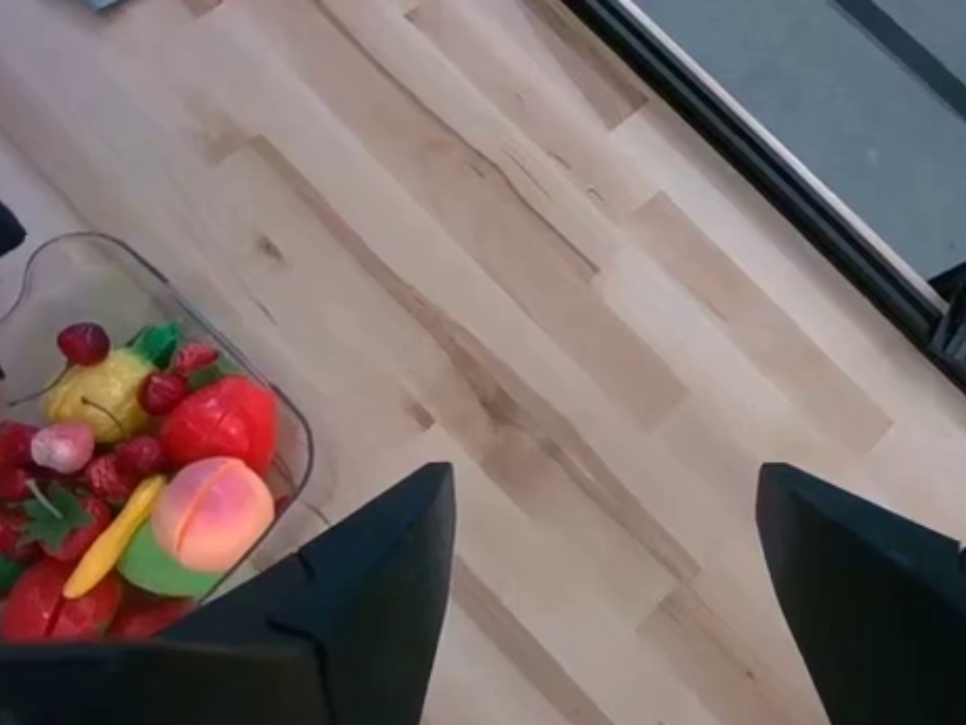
In the pointing direction, the distance still to close between the jaws and the red berry near (85, 343) is 24.3 cm.
The TCP must translate sideways to align with the red berry near (85, 343), by 25.9 cm left.
